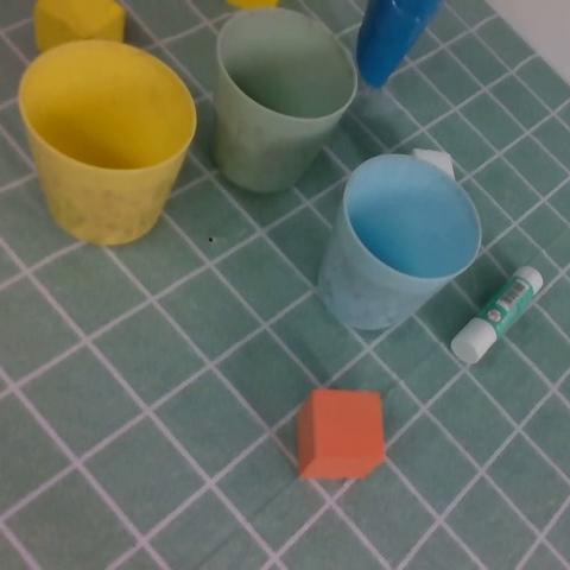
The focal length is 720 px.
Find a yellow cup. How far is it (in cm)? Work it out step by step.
Position in the image: (107, 112)
Opposite edges: (87, 40), (143, 234)
Size in pixels = sqrt((143 - 87)^2 + (234 - 40)^2) = 202 px
True size ≈ 10.1 cm
Depth = focal length * true size / size in pixels = 720 * 10.1 / 202 = 36.0 cm
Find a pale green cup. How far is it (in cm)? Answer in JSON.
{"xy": [286, 86], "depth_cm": 44.0}
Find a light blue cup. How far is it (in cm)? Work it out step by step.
Position in the image: (405, 236)
Opposite edges: (377, 328), (429, 164)
Size in pixels = sqrt((429 - 377)^2 + (328 - 164)^2) = 172 px
True size ≈ 9.8 cm
Depth = focal length * true size / size in pixels = 720 * 9.8 / 172 = 41.0 cm
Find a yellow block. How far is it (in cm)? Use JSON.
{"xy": [62, 20], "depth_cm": 40.9}
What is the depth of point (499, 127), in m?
0.555
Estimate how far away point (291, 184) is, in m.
0.452
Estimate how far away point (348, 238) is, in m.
0.355
